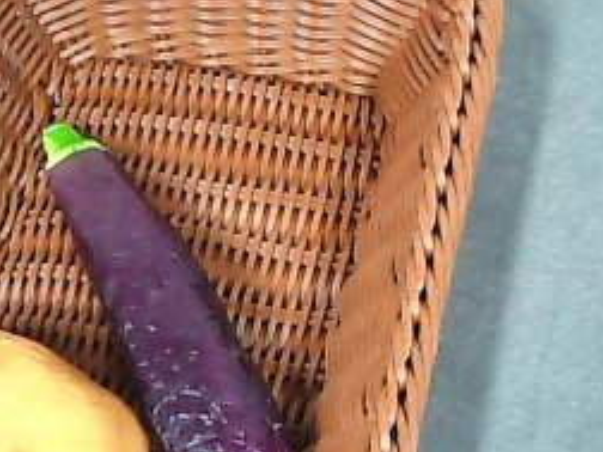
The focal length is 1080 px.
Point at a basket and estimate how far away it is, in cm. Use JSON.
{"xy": [403, 149], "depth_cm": 36.3}
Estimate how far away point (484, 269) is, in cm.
37.8
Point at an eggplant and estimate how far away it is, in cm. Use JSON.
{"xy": [175, 340], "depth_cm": 33.2}
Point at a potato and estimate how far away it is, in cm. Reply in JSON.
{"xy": [10, 438], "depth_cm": 30.8}
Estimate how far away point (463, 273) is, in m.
0.38
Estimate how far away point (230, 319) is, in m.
0.34
